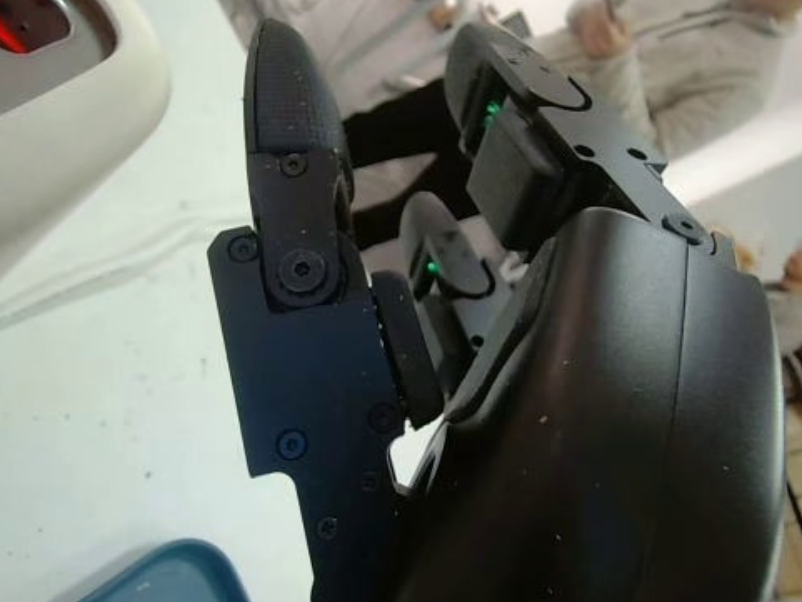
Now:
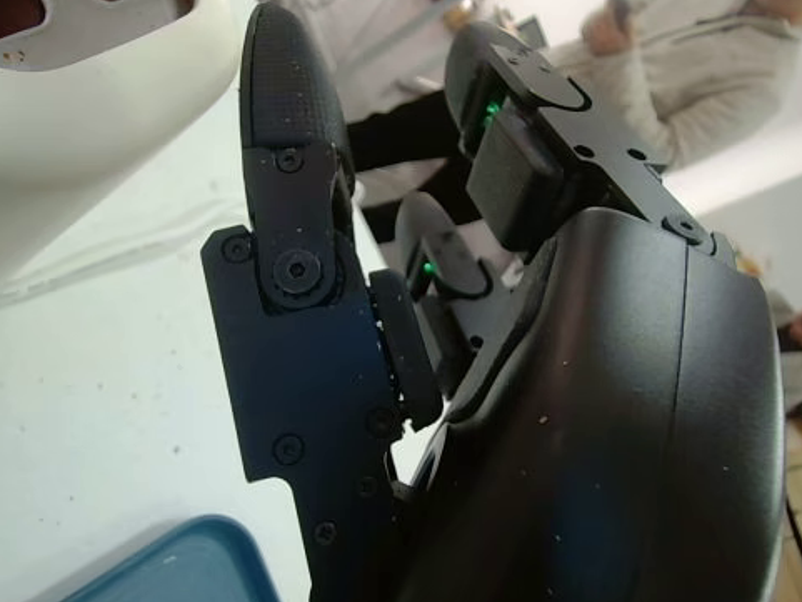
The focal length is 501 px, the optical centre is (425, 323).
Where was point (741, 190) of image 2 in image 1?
[732, 178]
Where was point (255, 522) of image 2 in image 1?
[232, 545]
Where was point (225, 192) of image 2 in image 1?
[197, 211]
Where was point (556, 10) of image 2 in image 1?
[540, 3]
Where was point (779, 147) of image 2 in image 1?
[769, 133]
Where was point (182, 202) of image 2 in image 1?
[150, 224]
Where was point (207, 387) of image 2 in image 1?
[180, 409]
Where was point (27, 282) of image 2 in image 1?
out of view
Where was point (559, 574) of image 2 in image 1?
on the gripper
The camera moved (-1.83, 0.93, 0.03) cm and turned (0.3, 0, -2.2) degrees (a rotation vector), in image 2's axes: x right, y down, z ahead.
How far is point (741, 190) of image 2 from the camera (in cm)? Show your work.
Same point in image 1: (732, 178)
Lens distortion: small
With the camera's turn undone = (732, 178) rotated by (-0.3, 0, 2.2) degrees = (737, 193)
Disparity in x = 737 - 741 = -4 px, too small to triangulate
Depth ≈ 281.2 cm
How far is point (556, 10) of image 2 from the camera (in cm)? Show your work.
Same point in image 1: (540, 3)
Lens distortion: small
With the camera's turn undone = (540, 3) rotated by (-0.3, 0, 2.2) degrees = (552, 11)
Disparity in x = 552 - 556 = -4 px, too small to triangulate
Depth ≈ 270.2 cm
